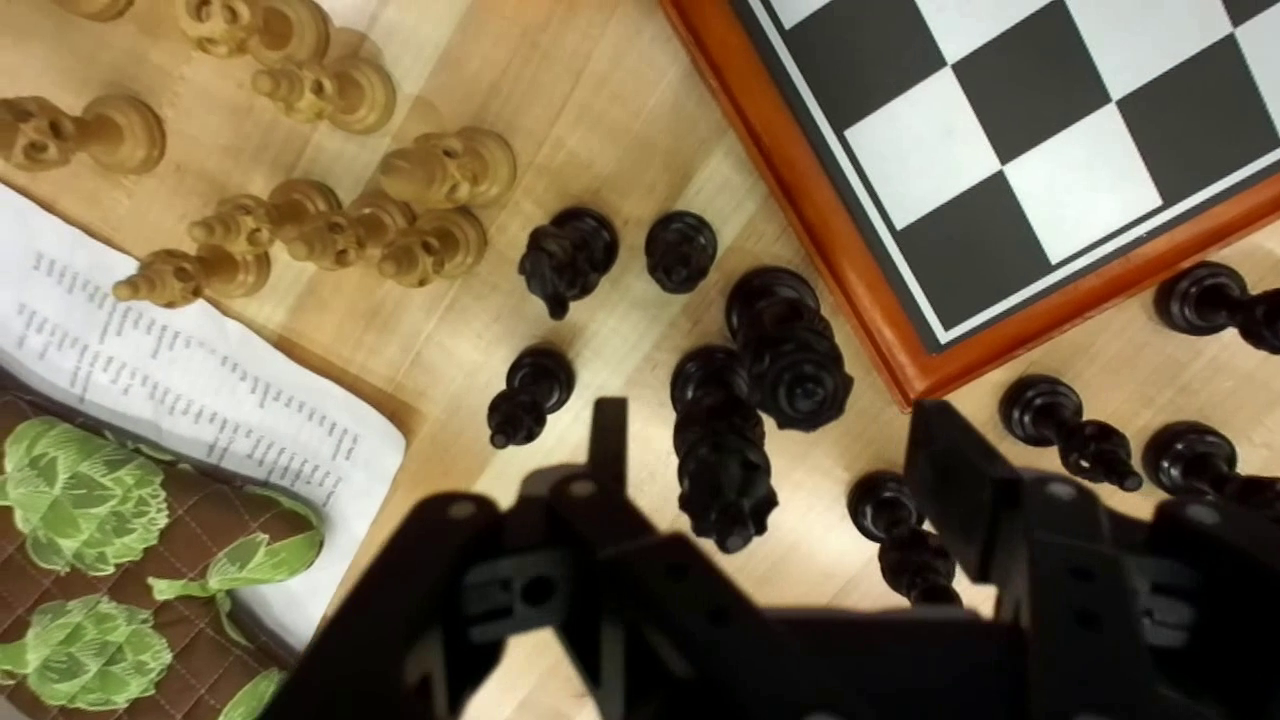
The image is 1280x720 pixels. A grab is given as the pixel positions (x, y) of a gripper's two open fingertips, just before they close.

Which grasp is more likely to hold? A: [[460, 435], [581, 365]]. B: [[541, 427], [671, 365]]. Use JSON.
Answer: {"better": "A", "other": "finger_hits_object"}

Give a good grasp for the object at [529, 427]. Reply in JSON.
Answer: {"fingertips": [[508, 334], [541, 474]]}

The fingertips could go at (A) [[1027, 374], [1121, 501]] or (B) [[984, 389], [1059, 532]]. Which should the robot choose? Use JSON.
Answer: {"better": "A", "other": "slips"}

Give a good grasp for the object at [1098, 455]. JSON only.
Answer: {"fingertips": [[1041, 478], [1124, 402]]}

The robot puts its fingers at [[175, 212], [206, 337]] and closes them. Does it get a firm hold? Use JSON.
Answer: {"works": true}

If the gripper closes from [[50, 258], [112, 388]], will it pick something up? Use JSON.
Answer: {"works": false, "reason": "misses"}

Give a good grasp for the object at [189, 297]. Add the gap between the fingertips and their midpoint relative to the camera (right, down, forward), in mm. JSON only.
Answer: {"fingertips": [[163, 228], [211, 318]], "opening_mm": 35, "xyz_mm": [-166, -32, 269]}

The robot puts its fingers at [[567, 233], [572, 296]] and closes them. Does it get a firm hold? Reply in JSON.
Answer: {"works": false, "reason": "too_narrow"}

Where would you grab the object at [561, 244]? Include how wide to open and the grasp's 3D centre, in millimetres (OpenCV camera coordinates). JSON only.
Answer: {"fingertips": [[506, 269], [611, 262]], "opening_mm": 34, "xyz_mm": [-26, -30, 234]}

